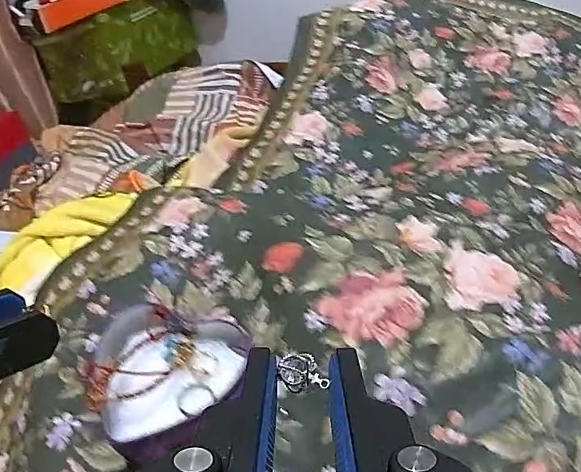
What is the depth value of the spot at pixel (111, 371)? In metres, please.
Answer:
approximately 0.268 metres
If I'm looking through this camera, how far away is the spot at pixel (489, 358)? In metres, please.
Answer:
approximately 0.245 metres
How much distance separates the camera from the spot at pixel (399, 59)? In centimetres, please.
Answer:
approximately 64.1 centimetres
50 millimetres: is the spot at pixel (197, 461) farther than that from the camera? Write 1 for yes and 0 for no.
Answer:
1
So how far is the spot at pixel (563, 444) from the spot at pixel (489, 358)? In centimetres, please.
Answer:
approximately 6.4 centimetres
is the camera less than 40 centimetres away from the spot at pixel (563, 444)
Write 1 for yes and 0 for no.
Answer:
1
